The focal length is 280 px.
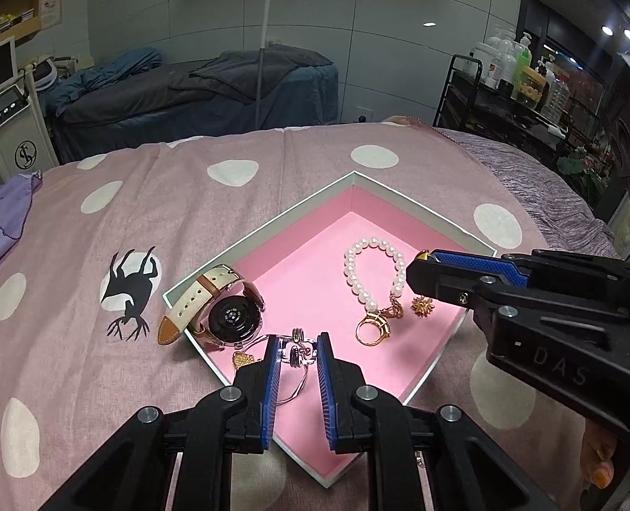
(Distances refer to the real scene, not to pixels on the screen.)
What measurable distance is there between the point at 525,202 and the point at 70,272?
1.906 ft

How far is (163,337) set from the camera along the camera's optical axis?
136 mm

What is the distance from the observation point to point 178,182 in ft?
1.02

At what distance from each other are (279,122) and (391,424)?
2.956ft

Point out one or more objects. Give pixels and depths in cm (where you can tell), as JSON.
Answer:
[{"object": "gold ring", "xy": [372, 328]}, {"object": "pearl bracelet", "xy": [374, 272]}, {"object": "gold charm", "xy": [243, 358]}, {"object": "thin silver bangle", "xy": [296, 388]}, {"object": "pink-lined box", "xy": [255, 234], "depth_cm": 19.7}, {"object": "watch", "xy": [228, 315], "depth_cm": 19.0}]

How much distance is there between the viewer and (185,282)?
0.17m

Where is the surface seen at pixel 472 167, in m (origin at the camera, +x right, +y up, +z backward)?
(0.236, 0.134, -0.347)

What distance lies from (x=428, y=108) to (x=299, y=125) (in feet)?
2.30

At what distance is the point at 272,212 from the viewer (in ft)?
0.92

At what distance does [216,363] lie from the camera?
6.76 inches

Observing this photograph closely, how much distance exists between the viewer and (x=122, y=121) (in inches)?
32.24

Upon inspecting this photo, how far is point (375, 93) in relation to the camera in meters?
1.15

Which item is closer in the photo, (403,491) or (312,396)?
(403,491)

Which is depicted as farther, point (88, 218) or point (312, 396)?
point (88, 218)

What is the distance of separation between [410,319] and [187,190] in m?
0.28

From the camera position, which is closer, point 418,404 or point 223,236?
point 418,404

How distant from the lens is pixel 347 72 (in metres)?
1.12

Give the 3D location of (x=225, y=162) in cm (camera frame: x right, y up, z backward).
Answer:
(-12.2, 13.1, -35.1)
